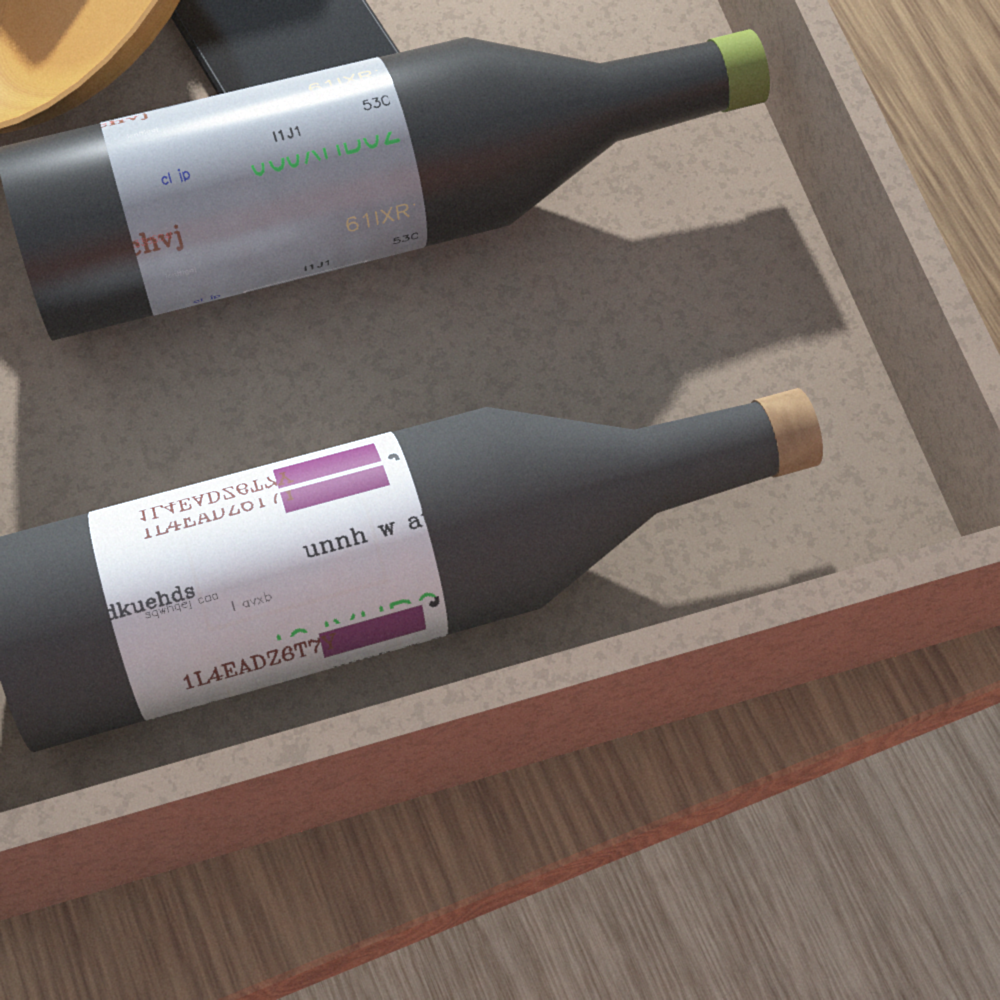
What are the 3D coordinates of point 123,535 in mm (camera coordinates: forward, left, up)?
(636, 128, -12)

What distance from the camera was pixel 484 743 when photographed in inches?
25.38

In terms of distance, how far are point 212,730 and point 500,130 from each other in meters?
0.249

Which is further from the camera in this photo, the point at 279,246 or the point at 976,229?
the point at 976,229

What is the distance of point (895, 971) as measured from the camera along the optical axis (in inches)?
61.09

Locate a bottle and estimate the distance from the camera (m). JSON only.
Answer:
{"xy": [334, 168], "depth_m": 0.702}

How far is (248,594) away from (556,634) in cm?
12.9

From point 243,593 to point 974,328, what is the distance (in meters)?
0.279

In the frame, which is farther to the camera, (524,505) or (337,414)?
(337,414)

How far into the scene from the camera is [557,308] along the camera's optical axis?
0.763 metres

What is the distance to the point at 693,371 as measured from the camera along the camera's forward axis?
75.2 cm

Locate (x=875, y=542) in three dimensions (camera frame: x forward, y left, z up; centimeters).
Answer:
(72.1, -14.4, -1.6)

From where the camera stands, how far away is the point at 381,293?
30.11 inches

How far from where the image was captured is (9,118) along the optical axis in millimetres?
772

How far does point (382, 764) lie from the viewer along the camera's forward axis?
631 mm

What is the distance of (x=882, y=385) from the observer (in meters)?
0.750

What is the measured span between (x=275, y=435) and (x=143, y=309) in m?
0.070

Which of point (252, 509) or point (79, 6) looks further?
point (79, 6)
